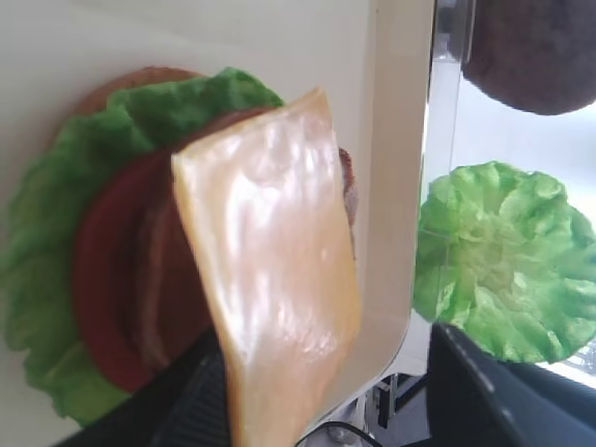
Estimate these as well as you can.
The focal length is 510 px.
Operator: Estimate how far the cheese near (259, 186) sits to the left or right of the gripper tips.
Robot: left 0.7 inches
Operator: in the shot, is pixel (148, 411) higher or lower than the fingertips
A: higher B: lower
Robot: B
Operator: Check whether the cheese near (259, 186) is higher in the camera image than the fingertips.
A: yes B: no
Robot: A
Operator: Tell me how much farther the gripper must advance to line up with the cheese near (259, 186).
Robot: 0.3 inches
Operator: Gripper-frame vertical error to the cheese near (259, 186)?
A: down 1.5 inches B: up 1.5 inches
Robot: B
